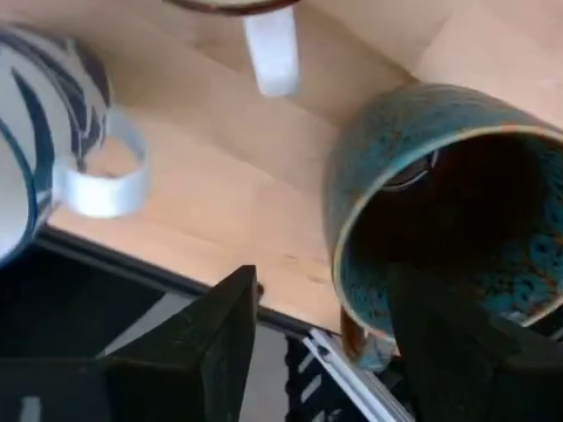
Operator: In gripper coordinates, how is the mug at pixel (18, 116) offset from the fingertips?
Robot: 0.098 metres to the left; 0.042 metres up; 0.029 metres forward.
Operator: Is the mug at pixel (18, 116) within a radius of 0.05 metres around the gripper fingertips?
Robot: No.
